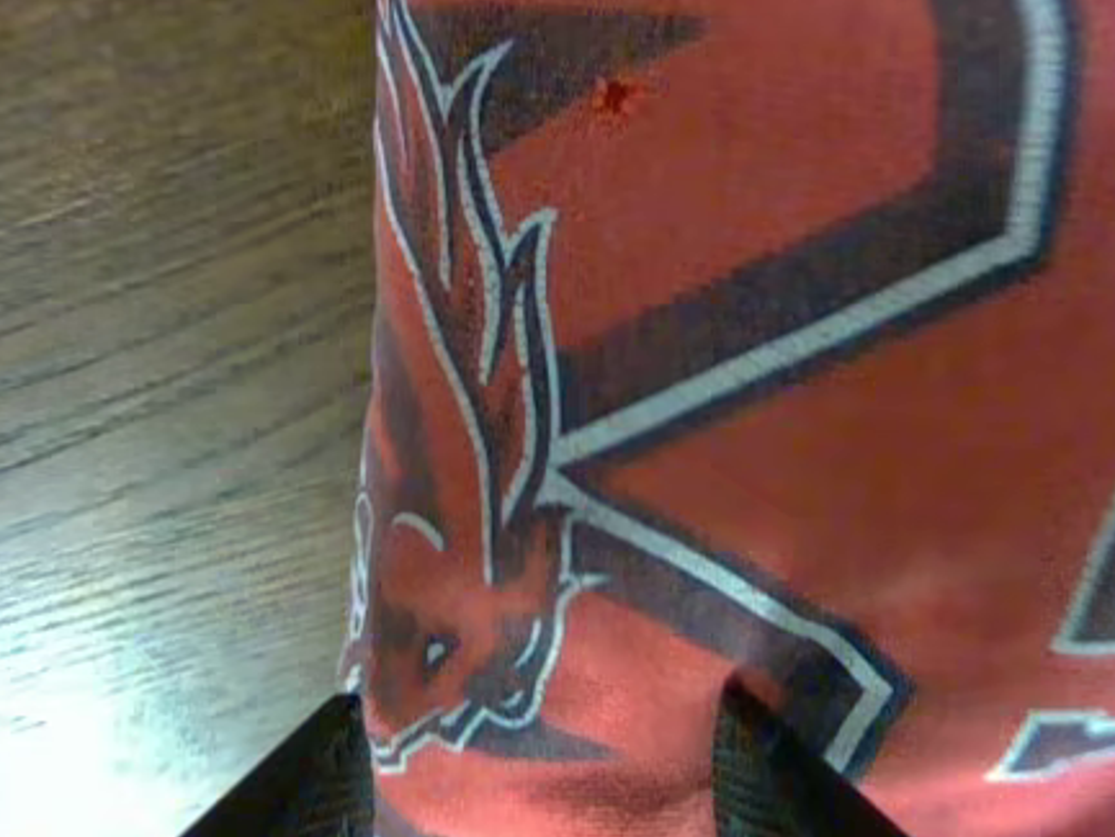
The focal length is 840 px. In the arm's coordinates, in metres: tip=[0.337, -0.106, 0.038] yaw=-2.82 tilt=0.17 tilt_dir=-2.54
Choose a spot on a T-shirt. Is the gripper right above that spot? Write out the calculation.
T-shirt: at (869, 410)
Spot straight below the gripper: (538, 728)
Gap right in the picture ~ 0.031 m
Gap up in the picture ~ 0.039 m
Picture right, in the arm's axes = (cos(yaw), sin(yaw)) = (cos(-2.82), sin(-2.82)) = (-0.949, -0.316)
Picture up, in the arm's axes = (-sin(yaw), cos(yaw)) = (0.316, -0.949)
Move = gap right * picture right + gap up * picture up = 0.031 * (-0.949, -0.316) + 0.039 * (0.316, -0.949) = (-0.017, -0.047) m
New position = tip + move = (0.337, -0.106) + (-0.017, -0.047) = (0.320, -0.153) m
Length of the move = sqrt((-0.017)**2 + (-0.047)**2) = 0.050 m
Lined up (within 0.02 m)? 0.050 >= 0.02, so no
